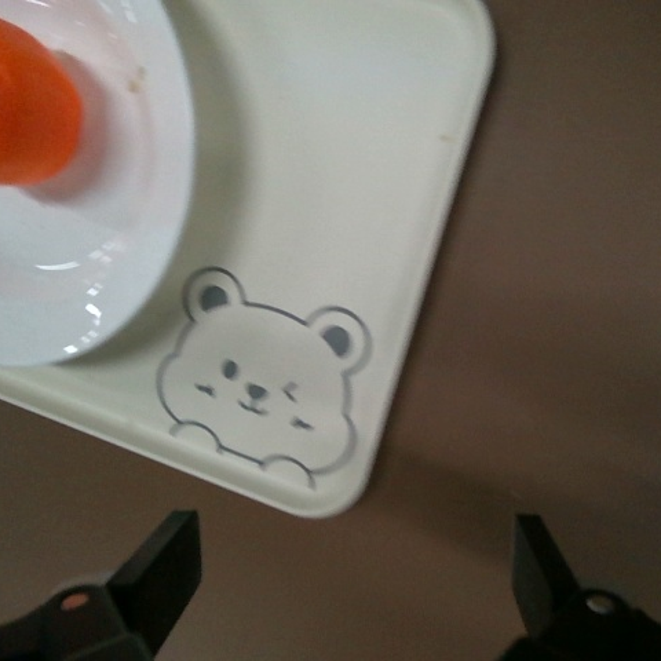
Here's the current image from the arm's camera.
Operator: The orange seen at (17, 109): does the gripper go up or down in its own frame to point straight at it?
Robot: up
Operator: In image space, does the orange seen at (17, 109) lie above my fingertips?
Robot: yes
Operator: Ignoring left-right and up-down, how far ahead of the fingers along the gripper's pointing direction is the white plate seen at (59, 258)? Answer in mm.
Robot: 137
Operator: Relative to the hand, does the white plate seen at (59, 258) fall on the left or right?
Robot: left
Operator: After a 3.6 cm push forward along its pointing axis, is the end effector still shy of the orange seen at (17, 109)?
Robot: yes
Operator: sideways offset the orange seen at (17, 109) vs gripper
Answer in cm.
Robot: 15.5 left
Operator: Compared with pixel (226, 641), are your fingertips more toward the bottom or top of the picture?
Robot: top
